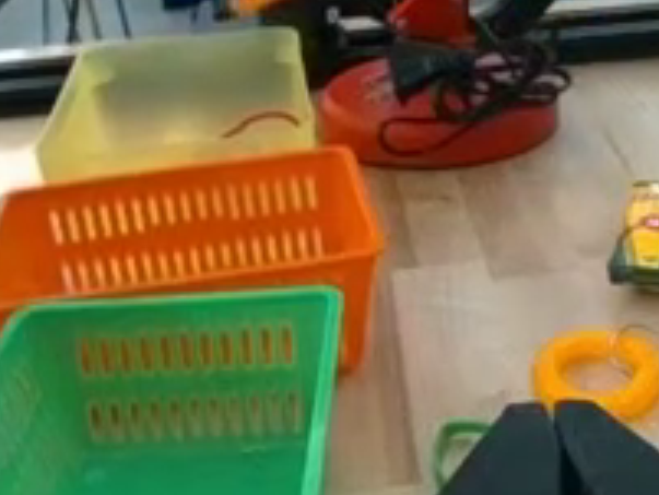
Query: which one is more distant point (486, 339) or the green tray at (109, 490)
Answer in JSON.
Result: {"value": "point (486, 339)"}
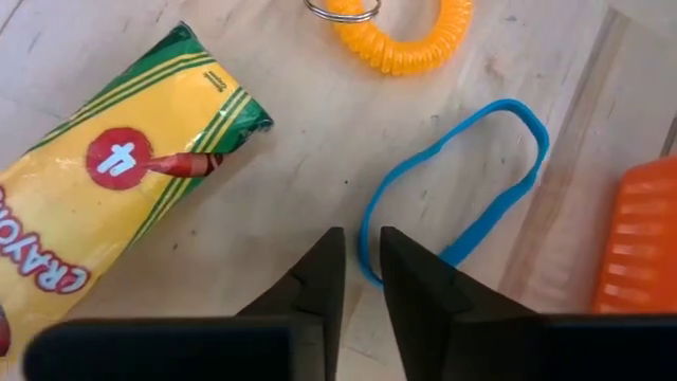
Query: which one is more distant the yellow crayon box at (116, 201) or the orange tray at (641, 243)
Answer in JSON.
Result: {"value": "orange tray"}
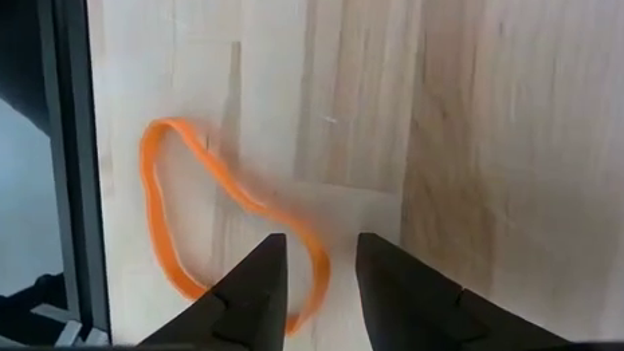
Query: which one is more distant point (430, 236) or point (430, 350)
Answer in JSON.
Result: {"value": "point (430, 236)"}
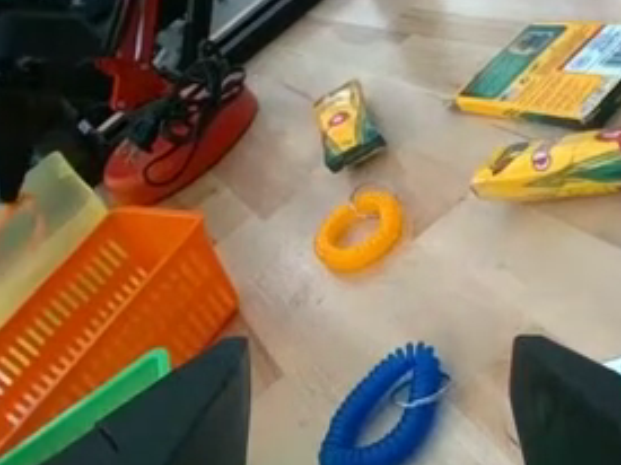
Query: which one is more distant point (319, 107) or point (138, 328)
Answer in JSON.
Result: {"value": "point (319, 107)"}
